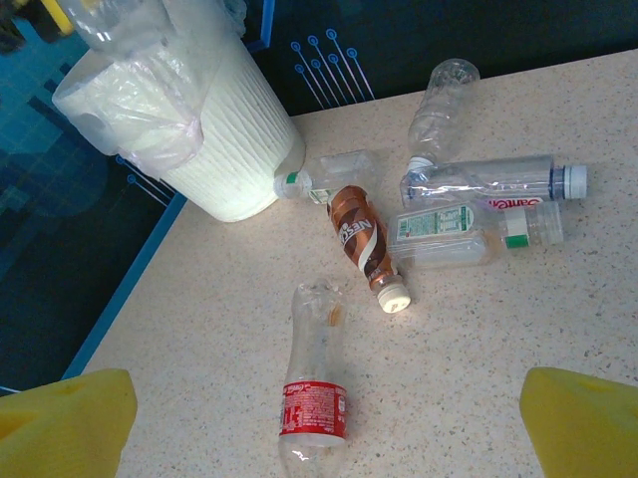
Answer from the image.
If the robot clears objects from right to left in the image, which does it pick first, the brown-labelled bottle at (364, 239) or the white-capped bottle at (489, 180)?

the white-capped bottle

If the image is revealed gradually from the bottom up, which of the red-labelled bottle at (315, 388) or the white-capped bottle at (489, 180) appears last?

the white-capped bottle

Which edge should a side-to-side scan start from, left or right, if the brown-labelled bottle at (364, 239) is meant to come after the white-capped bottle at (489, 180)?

right

